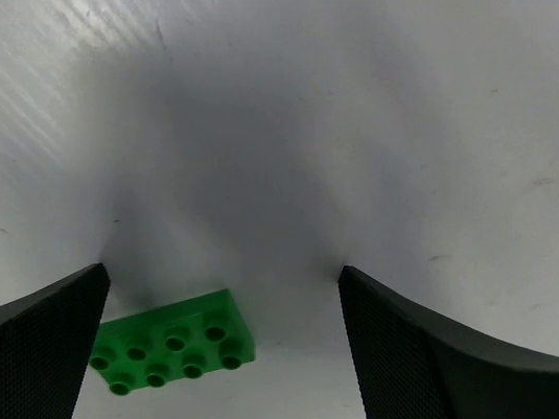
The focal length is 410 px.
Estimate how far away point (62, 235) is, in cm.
14.2
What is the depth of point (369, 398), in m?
0.12
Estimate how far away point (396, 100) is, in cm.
11.7
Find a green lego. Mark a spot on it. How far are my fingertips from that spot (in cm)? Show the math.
Where the fingertips would meet: at (220, 272), depth ≈ 14.9 cm
Green lego: at (188, 339), depth ≈ 15.2 cm
Ahead = object depth - fingertip depth = 15.2 - 14.9 = 0.3 cm
Right of the fingertips ≈ -1.2 cm
Down from the fingertips ≈ 2.5 cm
Distance = sqrt(ahead^2 + right^2 + down^2) = sqrt(0.3^2 + (-1.2)^2 + 2.5^2) = 2.8 cm
